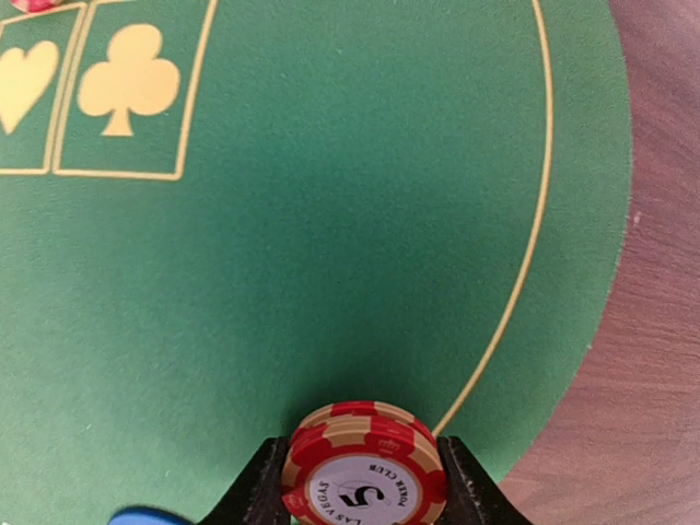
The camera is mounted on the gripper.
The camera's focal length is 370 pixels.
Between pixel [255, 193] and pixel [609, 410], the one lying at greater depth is pixel [609, 410].
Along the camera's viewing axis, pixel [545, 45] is 9.1 cm out.
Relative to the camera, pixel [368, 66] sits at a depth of 8.7 cm.
